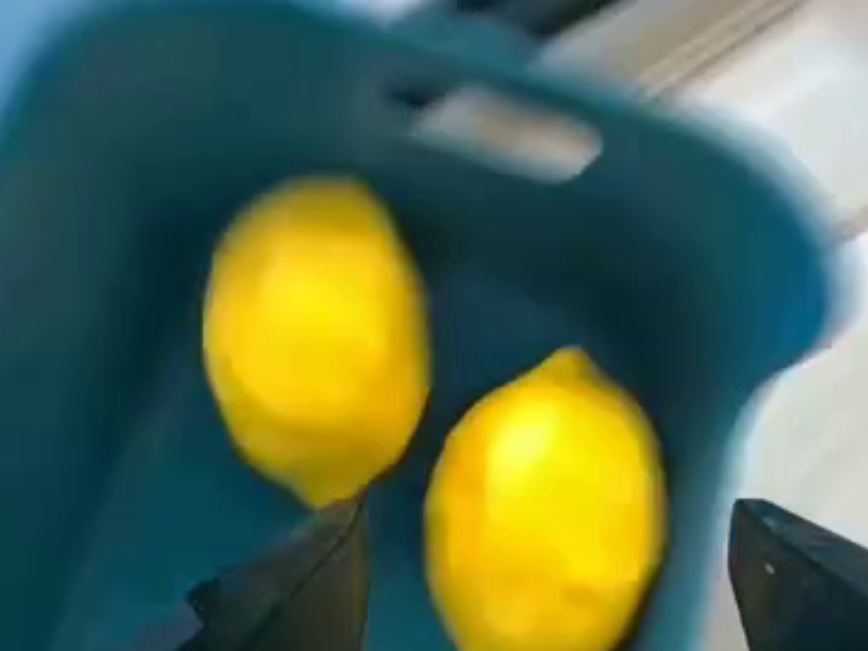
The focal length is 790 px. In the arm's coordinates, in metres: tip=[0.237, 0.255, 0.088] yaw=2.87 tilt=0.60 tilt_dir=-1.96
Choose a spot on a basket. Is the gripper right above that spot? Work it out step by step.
Basket: at (3, 448)
Going straight down, the gripper lands at: (525, 556)
Offset right in the image ≈ -0.101 m
Offset up in the image ≈ 0.021 m
Image right, in the arm's axes = (cos(yaw), sin(yaw)) = (cos(2.87), sin(2.87)) = (-0.963, 0.268)
Image up, in the arm's axes = (-sin(yaw), cos(yaw)) = (-0.268, -0.963)
Move = offset right × image right + offset up × image up = -0.101 × (-0.963, 0.268) + 0.021 × (-0.268, -0.963) = (0.092, -0.047) m
New position = tip + move = (0.237, 0.255) + (0.092, -0.047) = (0.329, 0.208) m
Distance to move = √(0.092² + (-0.047)²) = 0.103 m
Lined up (within 0.02 m)? 0.103 ≥ 0.02, so no
